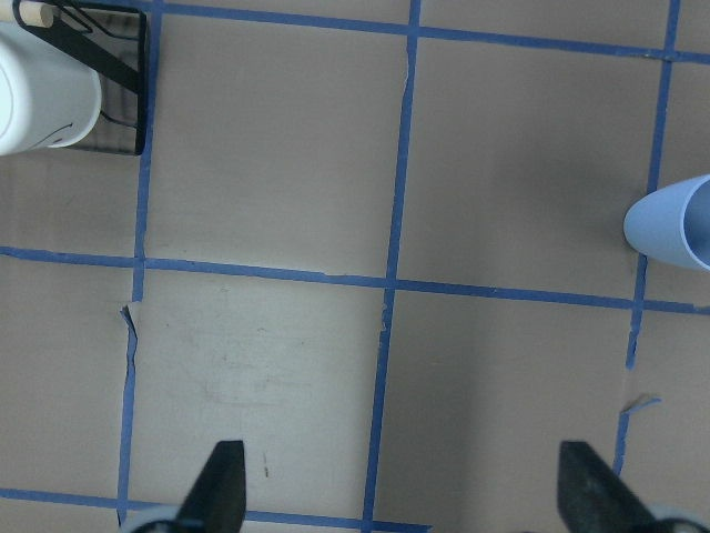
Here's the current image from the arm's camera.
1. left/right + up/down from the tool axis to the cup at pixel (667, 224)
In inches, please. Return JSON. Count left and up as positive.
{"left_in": -9.1, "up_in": 2.5}
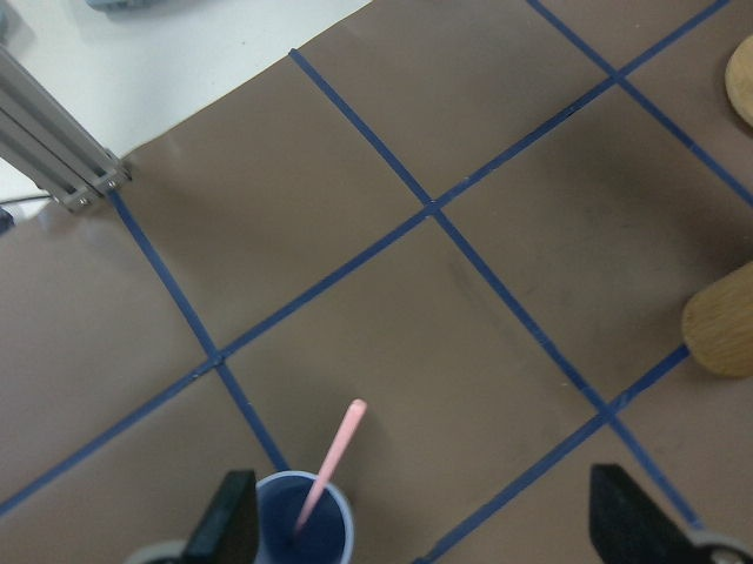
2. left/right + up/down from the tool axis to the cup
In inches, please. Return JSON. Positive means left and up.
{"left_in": 2.2, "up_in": -6.9}
